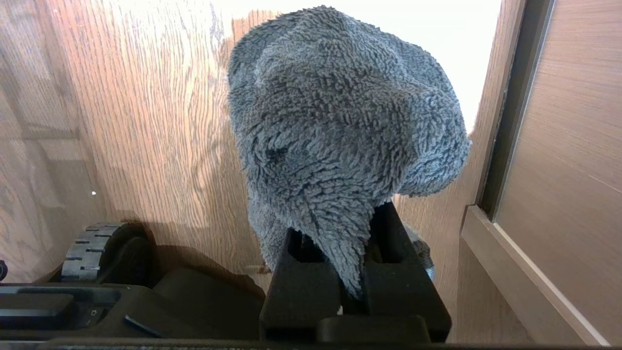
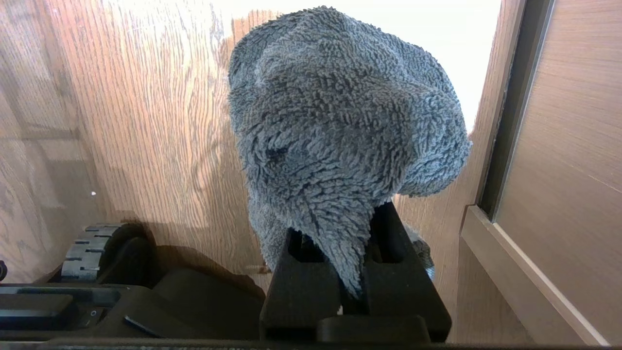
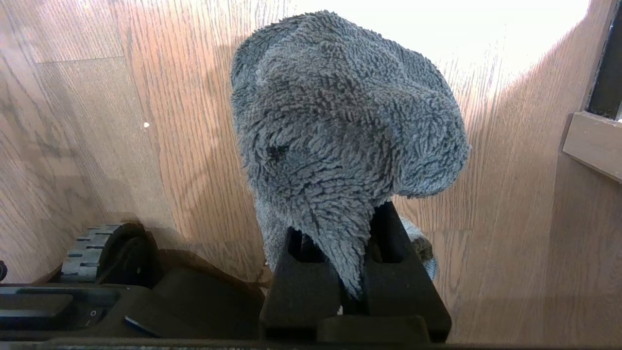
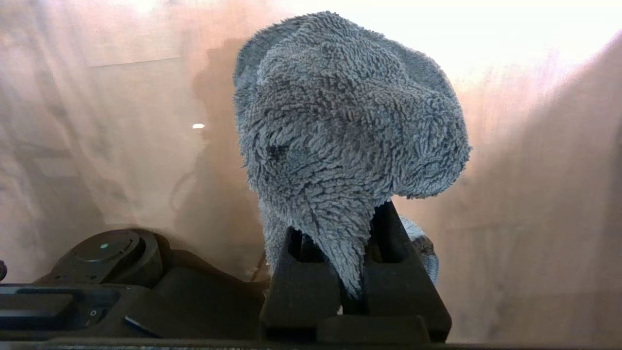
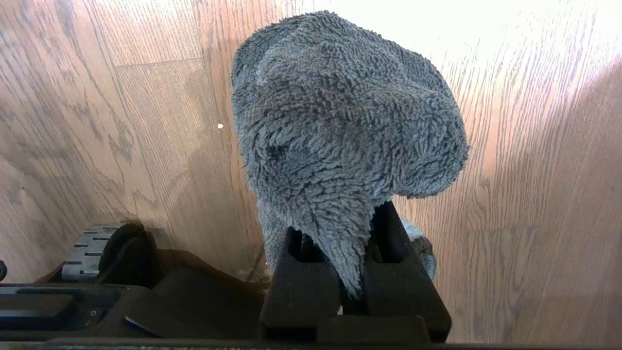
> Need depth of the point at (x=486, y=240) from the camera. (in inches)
21.3
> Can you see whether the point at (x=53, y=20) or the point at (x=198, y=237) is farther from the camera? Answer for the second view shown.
point at (x=198, y=237)
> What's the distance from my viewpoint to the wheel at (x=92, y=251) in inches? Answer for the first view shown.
16.8
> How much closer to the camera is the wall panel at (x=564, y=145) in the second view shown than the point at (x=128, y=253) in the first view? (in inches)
5.4
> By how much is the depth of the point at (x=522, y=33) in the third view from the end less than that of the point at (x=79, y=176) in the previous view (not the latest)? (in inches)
3.4
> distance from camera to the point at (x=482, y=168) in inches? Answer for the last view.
19.1
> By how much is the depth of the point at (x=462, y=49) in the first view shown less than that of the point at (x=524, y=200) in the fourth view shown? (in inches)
4.2
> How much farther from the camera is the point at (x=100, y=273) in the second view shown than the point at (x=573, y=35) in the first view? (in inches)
3.8
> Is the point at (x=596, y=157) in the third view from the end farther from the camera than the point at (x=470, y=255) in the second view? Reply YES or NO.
NO.
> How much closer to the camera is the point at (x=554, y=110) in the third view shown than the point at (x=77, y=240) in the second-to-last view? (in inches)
3.8
